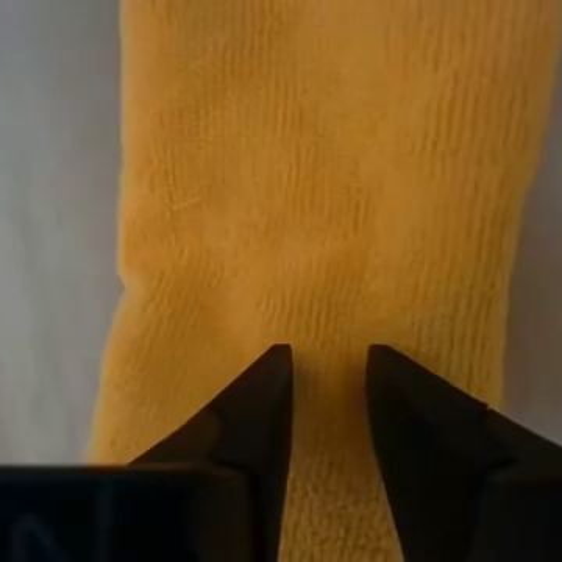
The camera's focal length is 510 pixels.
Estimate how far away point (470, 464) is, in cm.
6.0
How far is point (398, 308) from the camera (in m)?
0.109
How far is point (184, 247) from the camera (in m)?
0.126
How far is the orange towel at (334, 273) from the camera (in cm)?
12.1
